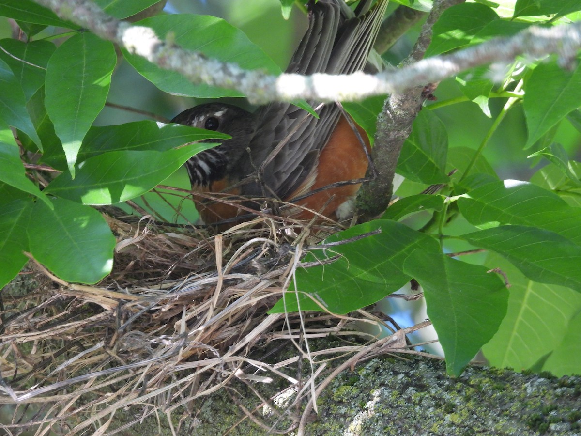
camera depth of point (175, 272):
0.642 m
nearer of point (269, 85) and the green leaf @ (134, 139):
point (269, 85)
distance from camera to point (430, 251):
0.523 m
point (122, 354) z-depth:
0.576 m
3D distance between the green leaf @ (134, 139) and point (430, 251):
0.199 m
